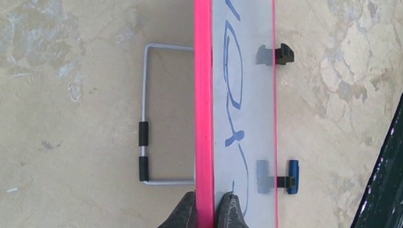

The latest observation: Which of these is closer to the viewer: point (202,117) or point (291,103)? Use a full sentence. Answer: Between point (202,117) and point (291,103), the lens is nearest to point (202,117).
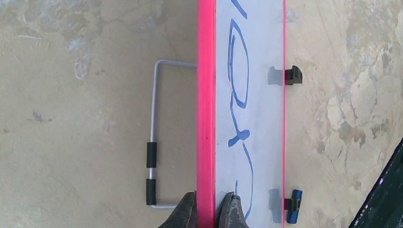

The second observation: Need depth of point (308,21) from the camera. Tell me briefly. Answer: The camera sees point (308,21) at a depth of 16.8 in.
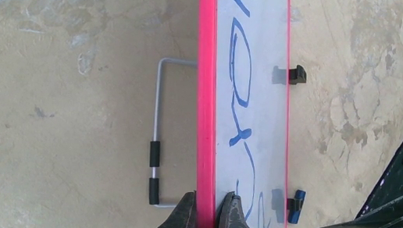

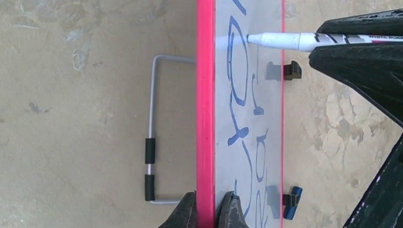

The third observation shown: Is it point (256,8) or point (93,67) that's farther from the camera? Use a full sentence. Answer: Between point (256,8) and point (93,67), the more distant from the lens is point (93,67).
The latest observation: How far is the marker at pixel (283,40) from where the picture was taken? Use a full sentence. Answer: From the lens, the marker at pixel (283,40) is about 7.2 in away.
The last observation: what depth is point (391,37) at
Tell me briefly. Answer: The camera is separated from point (391,37) by 6.1 in.
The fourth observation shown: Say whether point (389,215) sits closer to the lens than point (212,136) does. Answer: no
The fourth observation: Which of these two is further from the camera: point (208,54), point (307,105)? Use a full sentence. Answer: When point (208,54) and point (307,105) are compared by camera distance, the farther is point (307,105).
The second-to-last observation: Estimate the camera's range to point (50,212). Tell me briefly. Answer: The camera depth at point (50,212) is 12.4 in.
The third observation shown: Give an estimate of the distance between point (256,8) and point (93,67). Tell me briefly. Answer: Between point (256,8) and point (93,67), the distance is 7.5 in.
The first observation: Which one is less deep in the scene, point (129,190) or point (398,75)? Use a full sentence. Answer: From the camera's viewpoint, the closer of point (129,190) and point (398,75) is point (129,190).
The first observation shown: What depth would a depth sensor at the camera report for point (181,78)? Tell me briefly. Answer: Point (181,78) sits 15.1 in from the camera.
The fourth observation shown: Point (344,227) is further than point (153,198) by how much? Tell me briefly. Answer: The range offset of point (344,227) beyond point (153,198) is 3.1 in.
